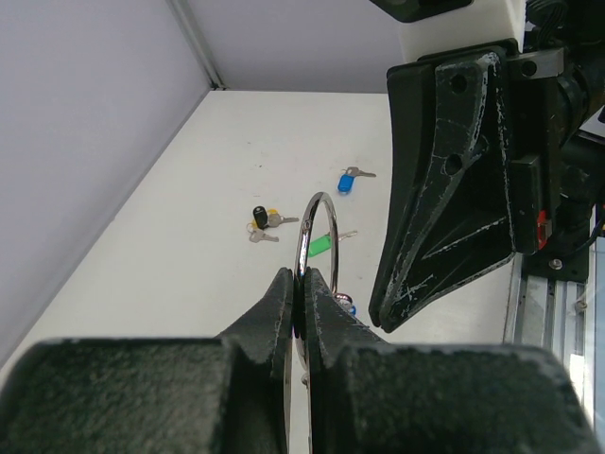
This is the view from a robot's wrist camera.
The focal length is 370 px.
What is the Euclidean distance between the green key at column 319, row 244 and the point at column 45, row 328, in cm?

48.7

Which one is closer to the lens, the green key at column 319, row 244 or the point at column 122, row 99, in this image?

green key at column 319, row 244

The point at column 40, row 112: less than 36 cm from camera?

nope

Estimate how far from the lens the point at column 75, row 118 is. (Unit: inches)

26.2

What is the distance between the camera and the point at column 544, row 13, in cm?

19.1

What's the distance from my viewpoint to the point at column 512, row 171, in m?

0.169

